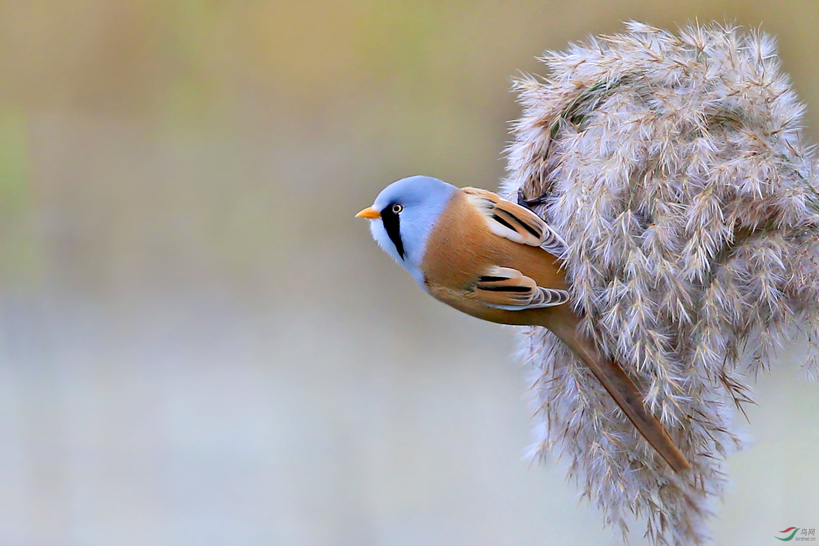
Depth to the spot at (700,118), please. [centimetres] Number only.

24.6

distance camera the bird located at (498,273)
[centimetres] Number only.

25.0

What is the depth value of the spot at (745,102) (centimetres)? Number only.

24.7

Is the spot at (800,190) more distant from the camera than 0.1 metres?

Yep.

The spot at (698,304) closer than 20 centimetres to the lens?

Nope.

